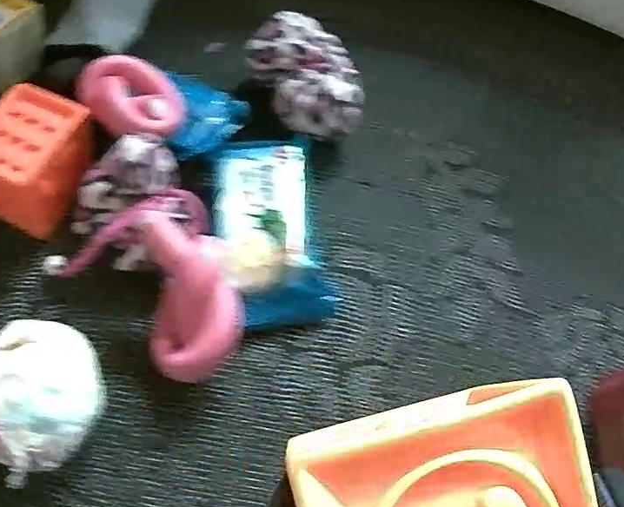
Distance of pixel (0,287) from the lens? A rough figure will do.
25 centimetres.
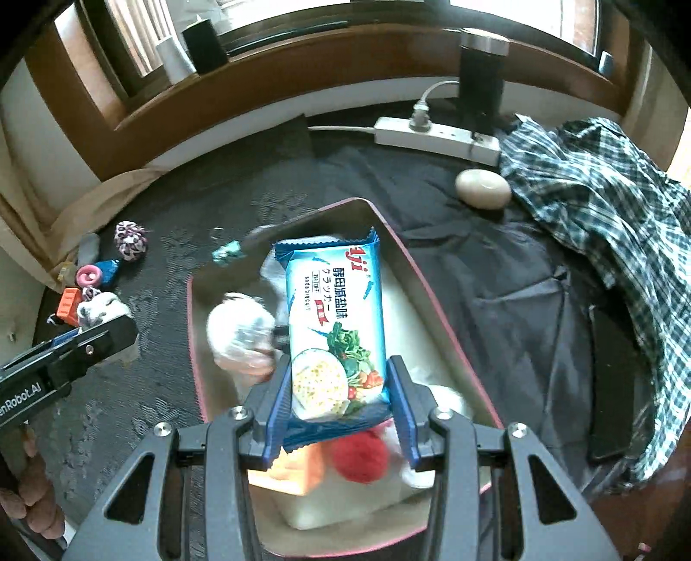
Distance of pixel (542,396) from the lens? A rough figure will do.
18 centimetres.
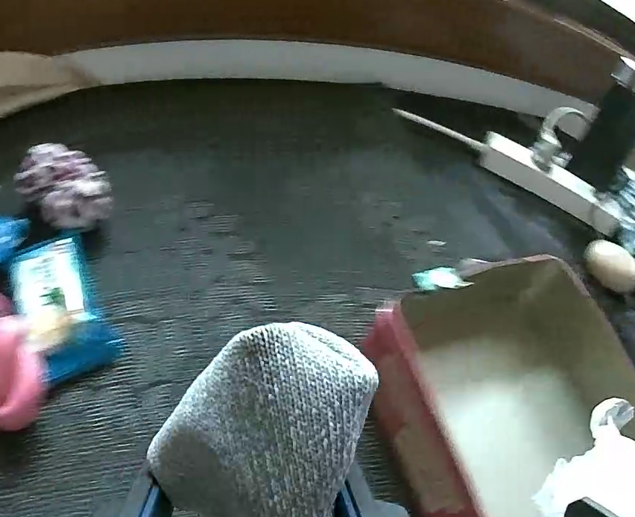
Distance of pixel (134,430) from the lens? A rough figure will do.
23 centimetres.
